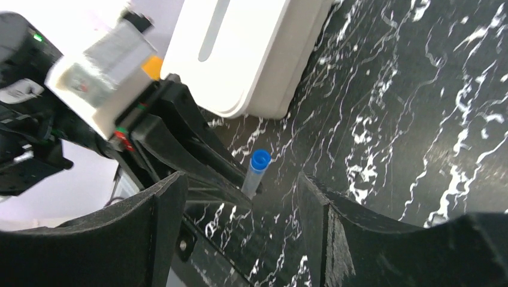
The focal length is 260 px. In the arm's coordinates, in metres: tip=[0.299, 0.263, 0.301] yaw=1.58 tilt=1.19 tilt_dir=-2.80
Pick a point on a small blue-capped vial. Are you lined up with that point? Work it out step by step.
Small blue-capped vial: at (262, 158)
Spot straight below the gripper: (373, 188)
Gap right in the picture ≈ -0.010 m
Gap up in the picture ≈ 0.016 m
Picture right, in the arm's axes = (cos(yaw), sin(yaw)) = (cos(1.58), sin(1.58)) = (-0.009, 1.000)
Picture up, in the arm's axes = (-sin(yaw), cos(yaw)) = (-1.000, -0.009)
Move = gap right * picture right + gap up * picture up = -0.010 * (-0.009, 1.000) + 0.016 * (-1.000, -0.009) = (-0.016, -0.010) m
New position = tip + move = (0.299, 0.263) + (-0.016, -0.010) = (0.283, 0.253) m
Distance to move = sqrt((-0.016)^2 + (-0.010)^2) = 0.019 m
Lined up (within 0.02 m)? 0.019 < 0.02, so yes
